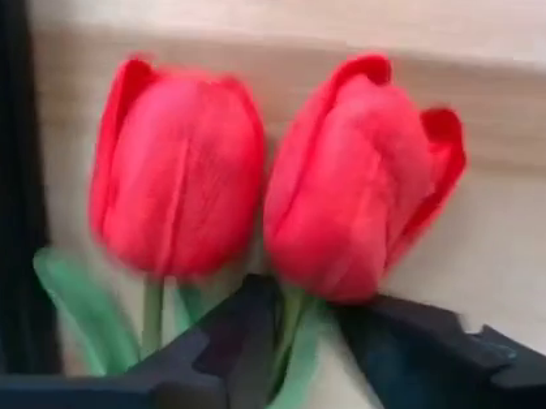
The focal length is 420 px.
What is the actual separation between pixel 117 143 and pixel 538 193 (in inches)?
3.38

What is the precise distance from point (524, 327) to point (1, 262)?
123 mm

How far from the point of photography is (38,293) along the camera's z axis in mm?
113

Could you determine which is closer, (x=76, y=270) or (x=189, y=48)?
(x=189, y=48)

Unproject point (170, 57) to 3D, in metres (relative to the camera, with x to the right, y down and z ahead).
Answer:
(-0.023, -0.033, 0.096)

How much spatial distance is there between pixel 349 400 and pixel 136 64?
98mm

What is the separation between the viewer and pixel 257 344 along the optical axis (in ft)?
0.25

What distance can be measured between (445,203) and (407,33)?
3.5cm

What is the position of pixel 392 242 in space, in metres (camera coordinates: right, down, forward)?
(0.024, 0.008, 0.082)

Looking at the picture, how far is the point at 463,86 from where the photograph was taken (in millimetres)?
82

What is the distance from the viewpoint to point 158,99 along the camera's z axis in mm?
82

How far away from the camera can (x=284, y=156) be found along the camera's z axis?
8.1 cm

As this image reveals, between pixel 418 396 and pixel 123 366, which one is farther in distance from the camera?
pixel 123 366

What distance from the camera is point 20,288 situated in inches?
4.23

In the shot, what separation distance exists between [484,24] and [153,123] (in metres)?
0.07

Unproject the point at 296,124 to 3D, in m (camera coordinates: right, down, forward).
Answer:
(0.004, -0.015, 0.080)

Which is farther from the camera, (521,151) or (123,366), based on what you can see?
(123,366)

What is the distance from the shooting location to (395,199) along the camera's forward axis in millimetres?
79

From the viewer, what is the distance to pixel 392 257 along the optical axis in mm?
86

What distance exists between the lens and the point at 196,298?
107 mm

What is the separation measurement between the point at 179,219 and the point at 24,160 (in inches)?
1.90
